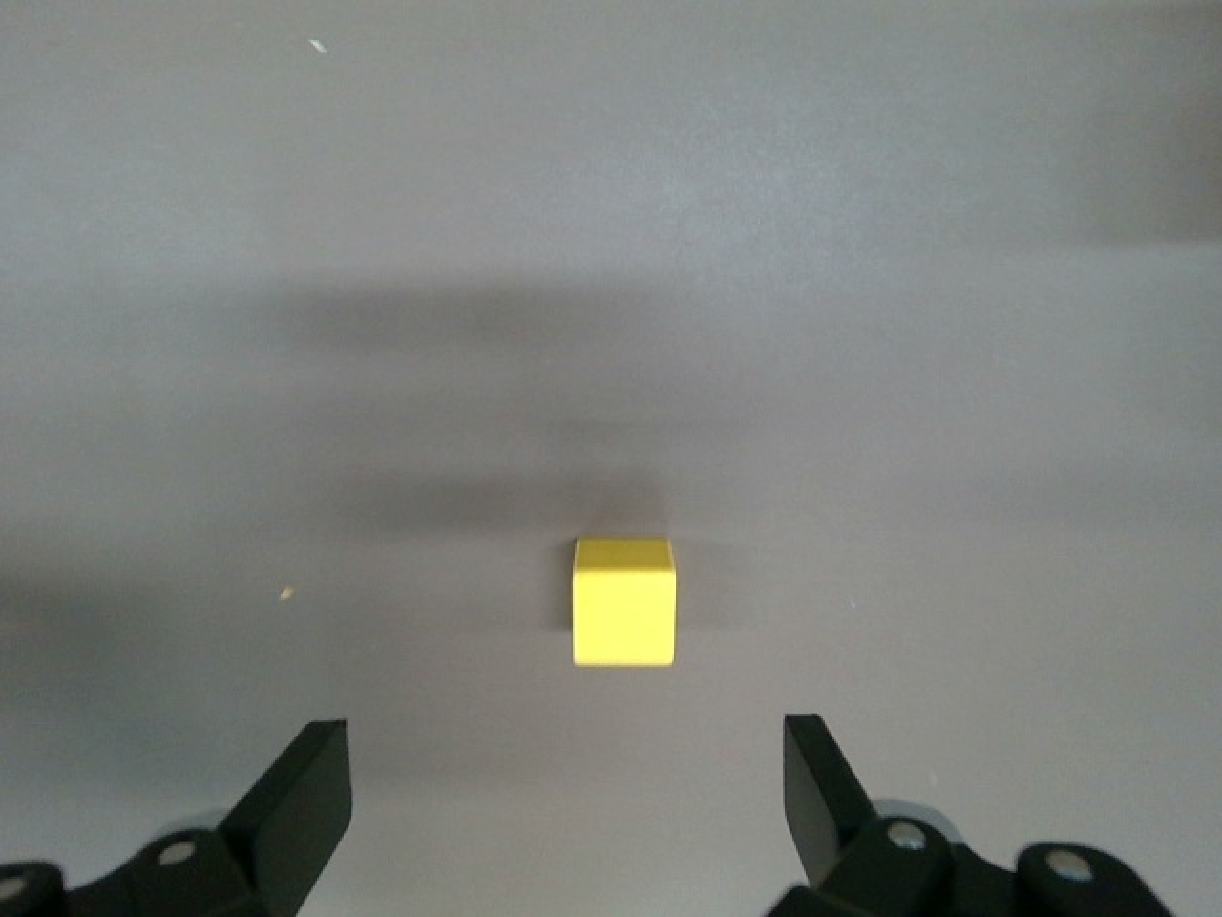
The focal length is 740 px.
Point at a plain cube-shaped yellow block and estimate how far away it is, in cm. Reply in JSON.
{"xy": [625, 583], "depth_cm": 35.1}
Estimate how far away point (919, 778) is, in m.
0.429
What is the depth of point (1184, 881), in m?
0.446
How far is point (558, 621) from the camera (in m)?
0.405
